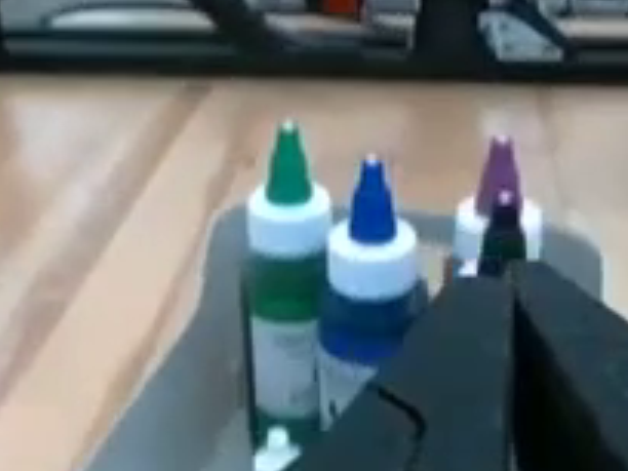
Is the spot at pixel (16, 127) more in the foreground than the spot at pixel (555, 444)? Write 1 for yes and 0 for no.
0
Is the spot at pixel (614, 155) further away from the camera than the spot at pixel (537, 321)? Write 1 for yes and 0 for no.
1
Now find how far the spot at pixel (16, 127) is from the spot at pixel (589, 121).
about 37.6 cm
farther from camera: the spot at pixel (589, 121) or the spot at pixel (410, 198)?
the spot at pixel (589, 121)
